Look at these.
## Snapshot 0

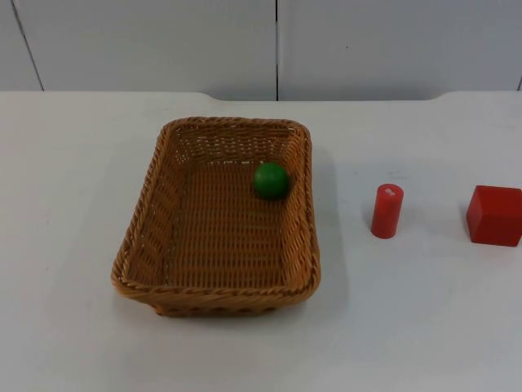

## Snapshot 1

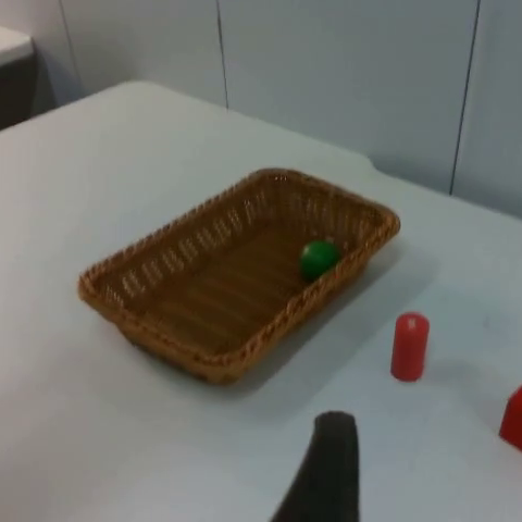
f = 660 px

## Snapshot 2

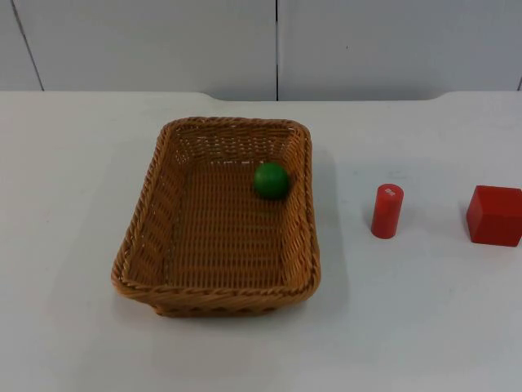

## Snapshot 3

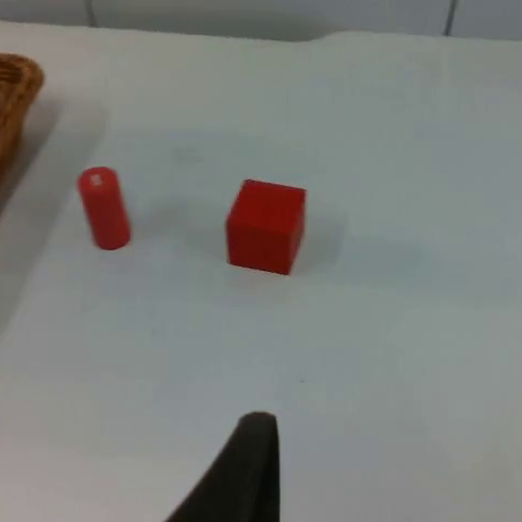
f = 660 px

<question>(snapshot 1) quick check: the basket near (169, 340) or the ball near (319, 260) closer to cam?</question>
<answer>basket</answer>
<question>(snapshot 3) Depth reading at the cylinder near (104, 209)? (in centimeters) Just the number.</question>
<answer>48.7</answer>
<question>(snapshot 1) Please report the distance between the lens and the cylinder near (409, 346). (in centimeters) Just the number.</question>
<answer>56.3</answer>
